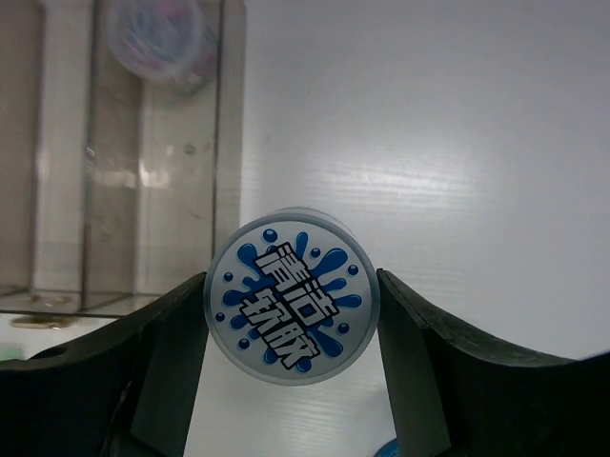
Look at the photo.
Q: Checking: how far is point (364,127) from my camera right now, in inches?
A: Roughly 10.6 inches
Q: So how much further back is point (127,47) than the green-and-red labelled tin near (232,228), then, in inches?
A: Not in view
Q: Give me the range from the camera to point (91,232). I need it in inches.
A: Roughly 10.8 inches
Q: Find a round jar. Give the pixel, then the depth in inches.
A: (293,295), 5.1 inches
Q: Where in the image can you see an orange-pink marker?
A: Orange-pink marker not found
